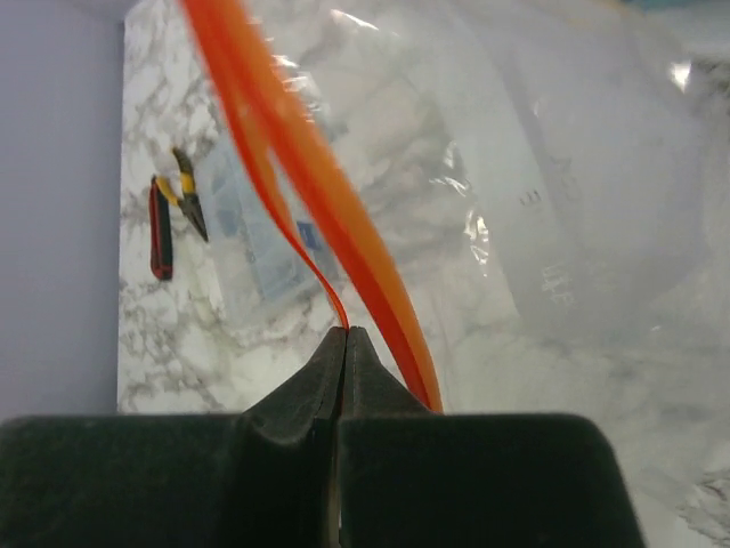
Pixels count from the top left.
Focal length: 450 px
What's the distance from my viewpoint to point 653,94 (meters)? ~0.261 m
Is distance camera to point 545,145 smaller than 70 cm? Yes
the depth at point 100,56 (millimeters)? ~810 mm
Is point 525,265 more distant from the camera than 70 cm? No
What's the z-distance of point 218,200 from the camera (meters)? ~0.559 m
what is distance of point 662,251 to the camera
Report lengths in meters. ~0.257 m
